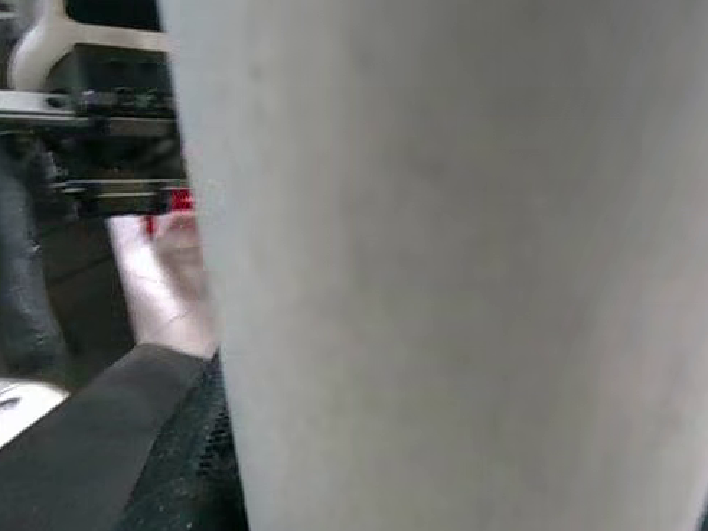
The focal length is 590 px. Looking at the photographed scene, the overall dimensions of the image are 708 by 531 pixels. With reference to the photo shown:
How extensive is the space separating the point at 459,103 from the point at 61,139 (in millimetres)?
165

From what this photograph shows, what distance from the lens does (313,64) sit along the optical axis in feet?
0.145

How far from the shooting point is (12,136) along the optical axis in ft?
0.571

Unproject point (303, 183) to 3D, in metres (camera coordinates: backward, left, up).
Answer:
(-0.048, 0.004, 0.007)

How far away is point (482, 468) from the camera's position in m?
0.056

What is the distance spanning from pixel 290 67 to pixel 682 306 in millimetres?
39

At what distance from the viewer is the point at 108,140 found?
177 millimetres

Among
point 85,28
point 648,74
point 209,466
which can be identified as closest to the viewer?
point 648,74

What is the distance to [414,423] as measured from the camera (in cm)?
5.5

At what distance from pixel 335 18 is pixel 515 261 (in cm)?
2.4

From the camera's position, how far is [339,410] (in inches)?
2.20

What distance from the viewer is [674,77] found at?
0.042 meters

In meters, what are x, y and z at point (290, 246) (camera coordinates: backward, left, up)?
(-0.051, 0.006, 0.002)

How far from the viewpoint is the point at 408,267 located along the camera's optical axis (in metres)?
0.049

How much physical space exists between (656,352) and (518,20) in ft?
0.103

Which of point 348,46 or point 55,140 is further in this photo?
point 55,140

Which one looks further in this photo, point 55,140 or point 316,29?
point 55,140

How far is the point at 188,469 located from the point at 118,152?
141 millimetres

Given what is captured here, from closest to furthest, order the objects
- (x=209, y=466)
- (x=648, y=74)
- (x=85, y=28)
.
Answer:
(x=648, y=74) < (x=209, y=466) < (x=85, y=28)

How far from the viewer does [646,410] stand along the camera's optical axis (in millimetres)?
53

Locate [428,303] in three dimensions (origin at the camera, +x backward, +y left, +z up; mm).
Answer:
(-49, -6, -3)

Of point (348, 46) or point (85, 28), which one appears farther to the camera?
point (85, 28)
